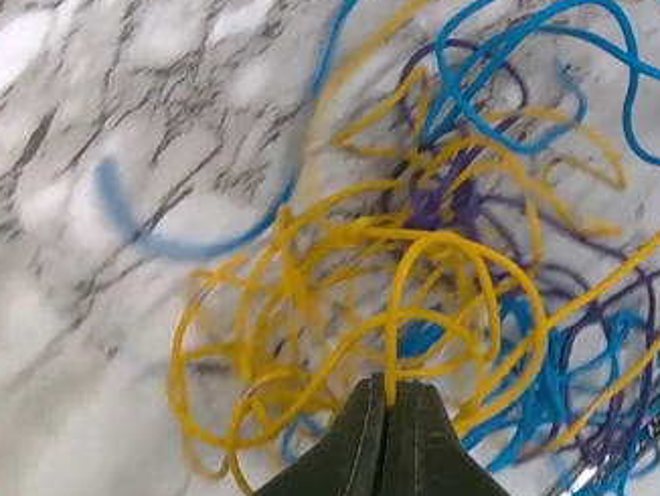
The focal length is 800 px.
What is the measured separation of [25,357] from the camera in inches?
6.80

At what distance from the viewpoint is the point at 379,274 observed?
0.629ft

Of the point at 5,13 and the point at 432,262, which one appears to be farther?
the point at 432,262

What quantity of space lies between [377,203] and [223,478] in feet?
0.243

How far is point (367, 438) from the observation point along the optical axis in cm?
11.1

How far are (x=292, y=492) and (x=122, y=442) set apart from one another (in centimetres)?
9.8

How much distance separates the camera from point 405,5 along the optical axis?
7.37 inches

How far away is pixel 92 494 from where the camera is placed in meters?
0.179

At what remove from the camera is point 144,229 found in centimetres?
17.7

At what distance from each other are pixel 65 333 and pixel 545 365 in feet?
0.383

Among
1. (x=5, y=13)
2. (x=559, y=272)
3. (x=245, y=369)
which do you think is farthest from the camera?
(x=559, y=272)

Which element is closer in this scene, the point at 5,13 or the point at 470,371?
the point at 5,13

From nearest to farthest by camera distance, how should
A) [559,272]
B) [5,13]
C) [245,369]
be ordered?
[5,13], [245,369], [559,272]

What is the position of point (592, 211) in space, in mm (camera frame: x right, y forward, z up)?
(70, 207, 10)

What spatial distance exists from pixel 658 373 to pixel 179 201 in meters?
0.141

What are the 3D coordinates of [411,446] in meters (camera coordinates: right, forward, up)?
(0.011, 0.107, -0.027)

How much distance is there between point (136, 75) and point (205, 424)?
7.7 centimetres

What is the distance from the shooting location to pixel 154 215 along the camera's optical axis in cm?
17.7

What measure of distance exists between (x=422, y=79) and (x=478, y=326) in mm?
62

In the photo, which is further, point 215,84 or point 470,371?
point 470,371

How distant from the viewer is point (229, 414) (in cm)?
18.5

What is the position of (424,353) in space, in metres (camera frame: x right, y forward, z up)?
(0.024, 0.194, -0.026)

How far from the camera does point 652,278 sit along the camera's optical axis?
21.5 centimetres
